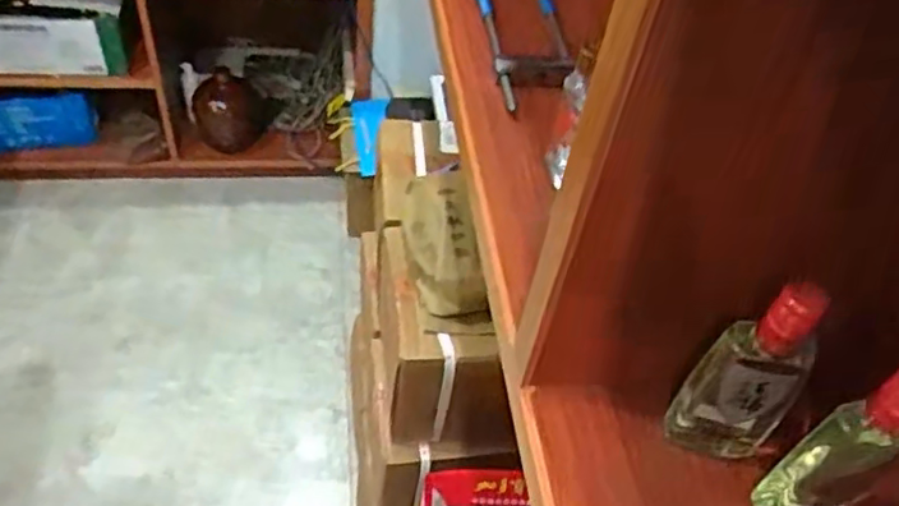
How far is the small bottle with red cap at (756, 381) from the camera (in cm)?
49.1
